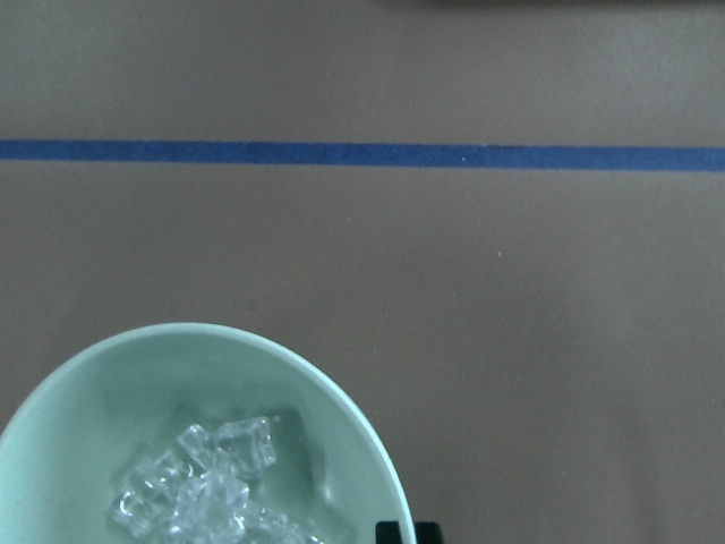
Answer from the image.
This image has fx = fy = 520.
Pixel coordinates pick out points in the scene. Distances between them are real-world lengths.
(1) Give me the direct distance from point (573, 343) to point (497, 50).
Solution: Approx. 125mm.
(2) Give me the direct distance from point (593, 435) to point (572, 389).
Solution: Approx. 18mm.
(3) Give me the direct distance from point (538, 300) to point (113, 257).
Solution: Approx. 181mm.
(4) distance from camera to point (573, 343)?
Solution: Approx. 201mm.
